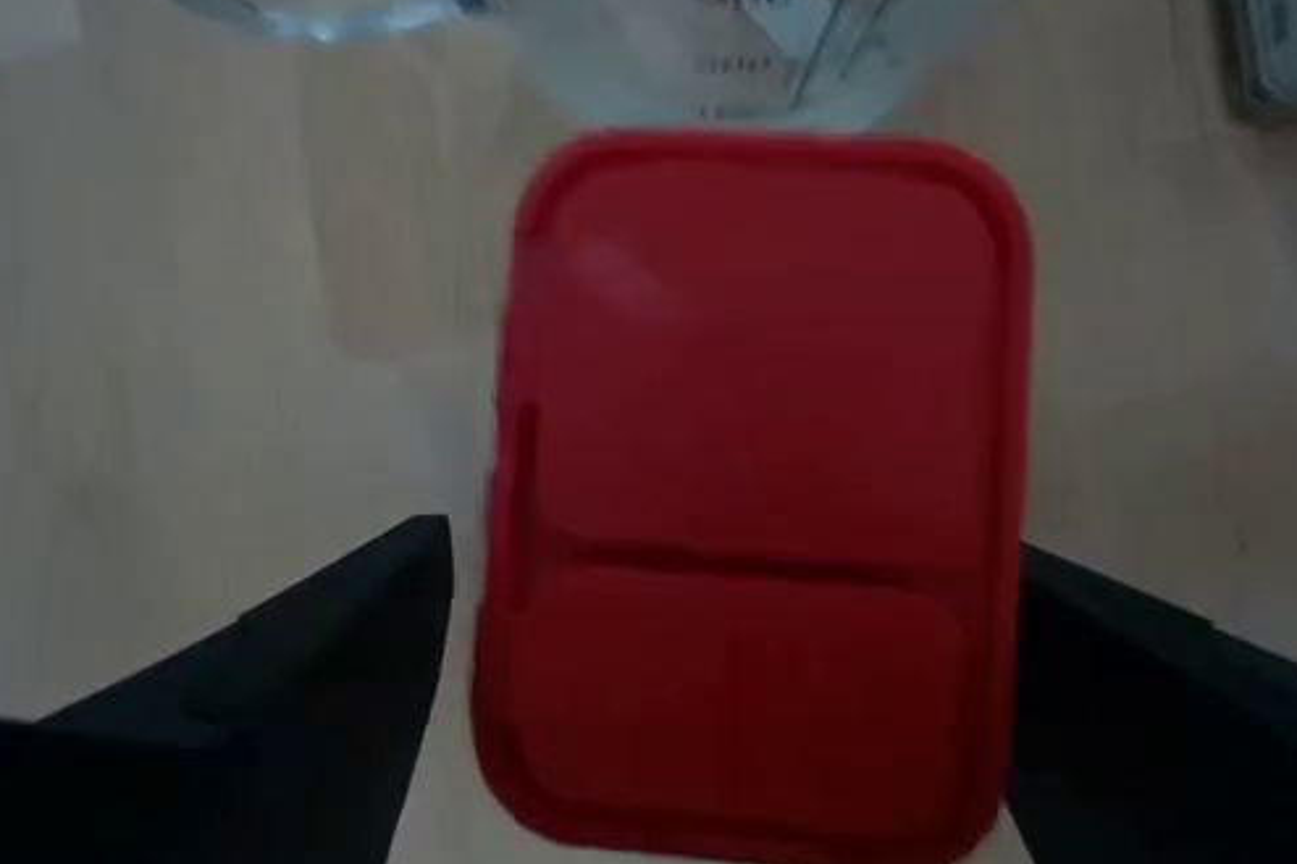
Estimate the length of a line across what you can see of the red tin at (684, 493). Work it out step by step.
Actual size ≈ 4.7 cm
Edge pixels: (488, 482), (1023, 514)
Size in pixels = √((1023 - 488)² + (514 - 482)²) = 536 px
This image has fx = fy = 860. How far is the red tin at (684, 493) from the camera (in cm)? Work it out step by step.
Depth = focal length · actual size / size in pixels = 860 · 4.7 / 536 = 7.5 cm
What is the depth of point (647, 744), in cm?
7.5
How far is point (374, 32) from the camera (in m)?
0.169
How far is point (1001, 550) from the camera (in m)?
0.073
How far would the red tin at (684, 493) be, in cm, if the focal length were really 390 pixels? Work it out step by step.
Depth = focal length · actual size / size in pixels = 390 · 4.7 / 536 = 3.4 cm
